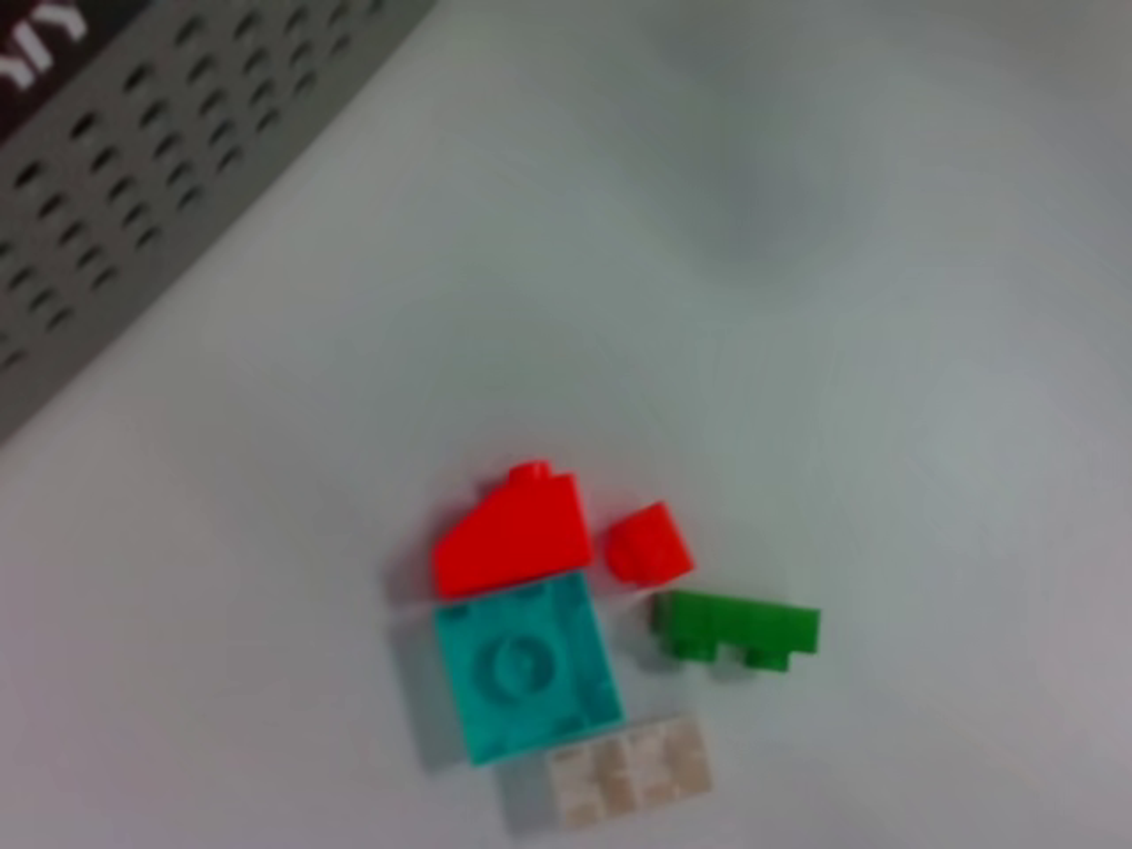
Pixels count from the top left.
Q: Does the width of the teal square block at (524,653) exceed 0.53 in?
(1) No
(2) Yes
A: 2
